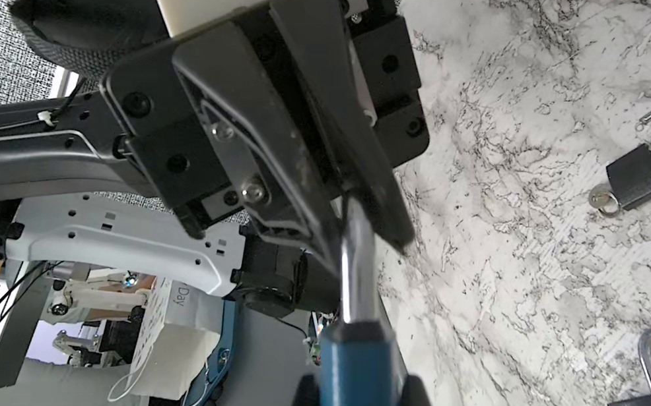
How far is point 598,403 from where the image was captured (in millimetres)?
264

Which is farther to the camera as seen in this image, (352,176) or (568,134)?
(568,134)

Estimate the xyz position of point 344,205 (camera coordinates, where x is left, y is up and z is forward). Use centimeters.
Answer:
(-0.4, 0.0, 8.7)

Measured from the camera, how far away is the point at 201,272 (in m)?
0.460

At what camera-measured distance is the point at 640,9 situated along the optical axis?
11.17 inches

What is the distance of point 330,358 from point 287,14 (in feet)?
0.284

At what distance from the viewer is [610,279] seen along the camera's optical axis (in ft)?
0.887

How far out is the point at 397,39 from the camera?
15.5cm

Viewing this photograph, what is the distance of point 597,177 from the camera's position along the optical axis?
291mm

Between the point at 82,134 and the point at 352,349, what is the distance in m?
0.268

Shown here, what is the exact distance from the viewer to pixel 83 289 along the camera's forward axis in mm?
1317

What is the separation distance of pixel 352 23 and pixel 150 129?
3.06 inches

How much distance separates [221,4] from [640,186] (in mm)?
256

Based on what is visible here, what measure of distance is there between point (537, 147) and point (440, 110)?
153 millimetres

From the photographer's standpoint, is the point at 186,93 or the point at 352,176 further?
the point at 186,93

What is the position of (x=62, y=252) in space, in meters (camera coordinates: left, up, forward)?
(0.227, -0.037, 0.421)

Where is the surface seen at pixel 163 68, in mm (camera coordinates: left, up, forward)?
(47, 38, 132)

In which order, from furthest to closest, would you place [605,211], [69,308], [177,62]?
[69,308] > [605,211] > [177,62]

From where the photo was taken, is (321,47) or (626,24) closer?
(321,47)

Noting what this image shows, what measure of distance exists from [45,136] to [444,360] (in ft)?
1.106

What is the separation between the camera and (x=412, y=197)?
1.599ft

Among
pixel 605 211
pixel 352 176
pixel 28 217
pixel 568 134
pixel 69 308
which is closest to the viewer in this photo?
pixel 352 176

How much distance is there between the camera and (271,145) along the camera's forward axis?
96mm
